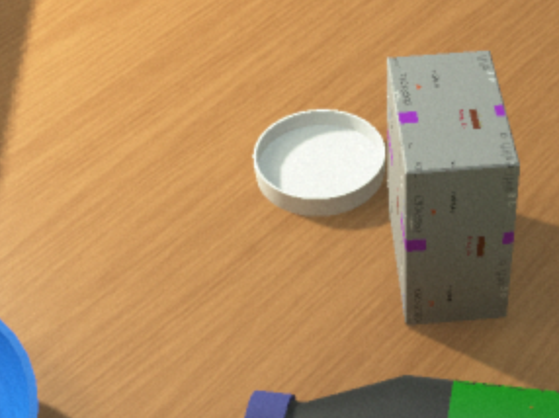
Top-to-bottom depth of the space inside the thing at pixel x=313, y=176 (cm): 0.8 cm
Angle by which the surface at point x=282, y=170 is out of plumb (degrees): 90°
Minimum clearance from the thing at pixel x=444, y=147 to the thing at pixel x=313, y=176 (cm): 1.1 cm
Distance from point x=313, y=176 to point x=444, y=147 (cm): 12.0 cm
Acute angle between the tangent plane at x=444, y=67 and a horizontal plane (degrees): 0°
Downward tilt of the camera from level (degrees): 45°
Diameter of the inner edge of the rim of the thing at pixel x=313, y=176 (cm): 5.6 cm
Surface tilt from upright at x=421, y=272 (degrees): 0°
